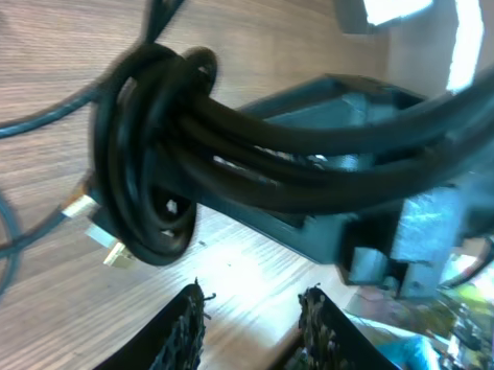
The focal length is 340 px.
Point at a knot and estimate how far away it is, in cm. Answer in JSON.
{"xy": [157, 78], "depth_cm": 9.7}
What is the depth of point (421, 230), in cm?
11.2
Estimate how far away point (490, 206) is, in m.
0.125
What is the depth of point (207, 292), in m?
0.372
